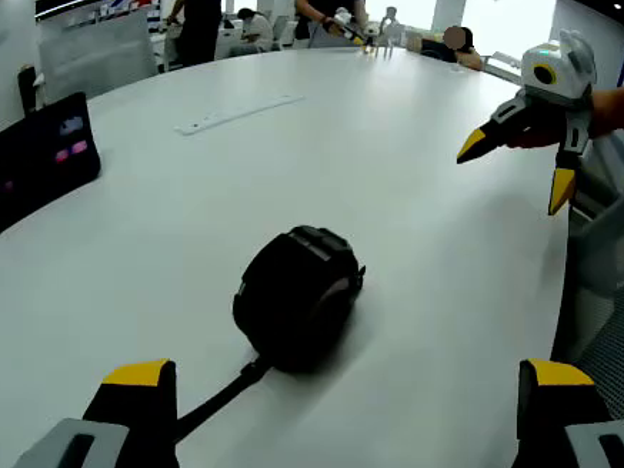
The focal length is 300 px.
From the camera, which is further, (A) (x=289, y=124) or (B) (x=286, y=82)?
(B) (x=286, y=82)

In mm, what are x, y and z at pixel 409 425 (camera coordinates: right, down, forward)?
(63, 138, 175)

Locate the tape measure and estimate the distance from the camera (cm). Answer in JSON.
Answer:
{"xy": [297, 296], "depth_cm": 16.2}

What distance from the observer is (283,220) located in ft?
1.08

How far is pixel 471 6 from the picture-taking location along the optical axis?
3745 mm

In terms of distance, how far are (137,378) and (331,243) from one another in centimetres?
13.0

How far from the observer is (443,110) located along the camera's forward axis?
2.279 feet

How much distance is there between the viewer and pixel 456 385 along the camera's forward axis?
194 millimetres

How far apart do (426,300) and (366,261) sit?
69mm

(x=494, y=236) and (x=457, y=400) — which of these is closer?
(x=457, y=400)

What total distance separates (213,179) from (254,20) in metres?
3.29

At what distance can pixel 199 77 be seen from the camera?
0.83 meters

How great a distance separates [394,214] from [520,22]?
5760mm

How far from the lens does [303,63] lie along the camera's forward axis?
1.01m

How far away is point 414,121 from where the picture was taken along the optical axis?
0.60 metres

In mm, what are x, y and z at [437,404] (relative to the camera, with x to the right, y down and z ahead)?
(88, 129, 185)

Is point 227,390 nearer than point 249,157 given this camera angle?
Yes

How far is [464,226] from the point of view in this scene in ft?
1.10
